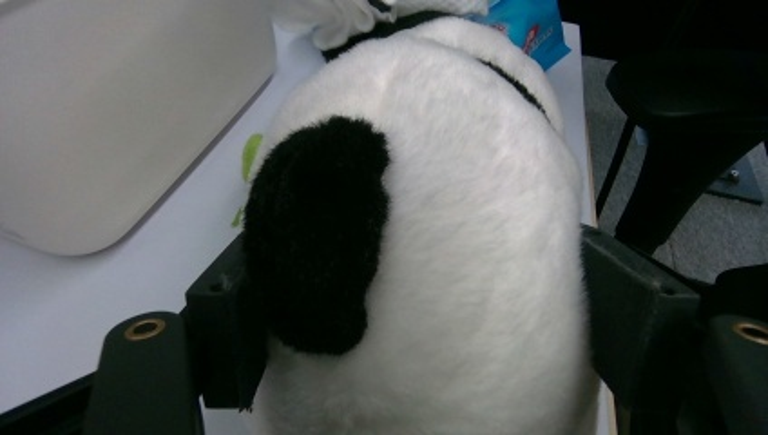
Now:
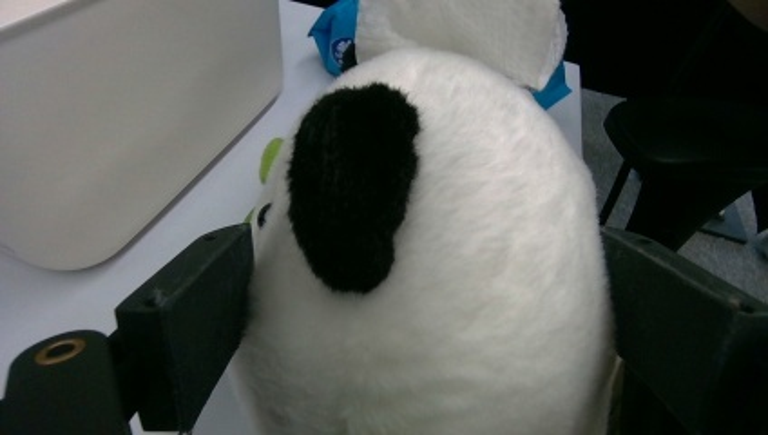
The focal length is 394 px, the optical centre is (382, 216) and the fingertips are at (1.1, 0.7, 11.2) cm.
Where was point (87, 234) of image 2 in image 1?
[90, 220]
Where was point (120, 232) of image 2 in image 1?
[122, 218]
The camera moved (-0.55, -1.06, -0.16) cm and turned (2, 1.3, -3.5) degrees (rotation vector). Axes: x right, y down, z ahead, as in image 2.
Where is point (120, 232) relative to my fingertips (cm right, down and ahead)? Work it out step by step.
Match in image 1: (122, 218)
Lens distortion: small
With the camera's turn undone = (122, 218) rotated by (-2, -1.3, 3.5) degrees = (109, 215)
Shift in y = 215 − 232 = -17 px
Pixels from centre = 215 − 216 = -1 px
Depth = (focal length × move down − pixels from centre × move ahead) ÷ shift = (394 × (-1.06) − (-1) × (-0.16)) ÷ (-17) = (-417.64 − 0.16) ÷ (-17) = -417.8 ÷ (-17) = 24.6 cm
Right of the camera = (x − centre x) × depth ÷ focal length = (120 − 382) × 24.6 ÷ 394 = -16.4 cm
Down from the camera = (y − centre y) × depth ÷ focal length = (232 − 216) × 24.6 ÷ 394 = 1.0 cm
Offset = (right, down, depth) − fingertips = (-16.4, 1.0, 24.6) − (1.1, 0.7, 11.2) = (-17.5, 0.3, 13.4) cm
Would the fingertips close on that exact spot? no
